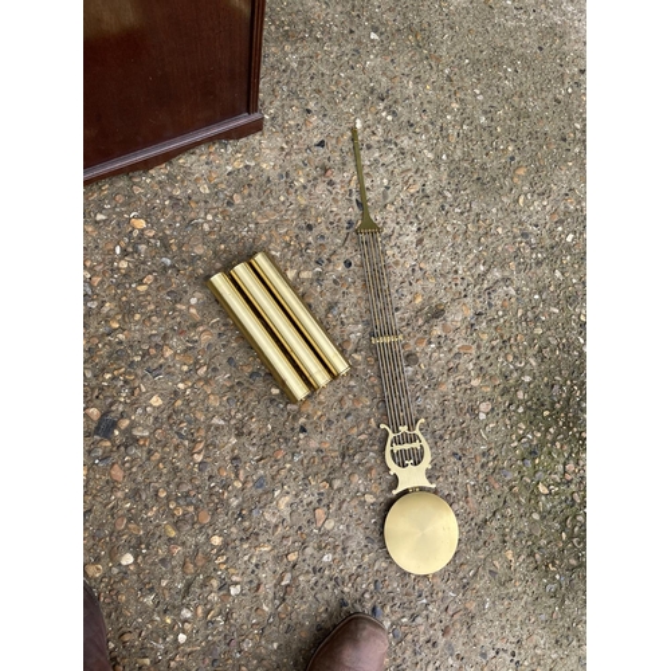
the pendulum rod located at (384,328) camera depth (metres):
1.94
the decorative brass scrollwork camera depth (metres):
1.90
point (332,167) camera depth (metres):
2.00
the round brass pendulum bob camera depth (metres):
1.86
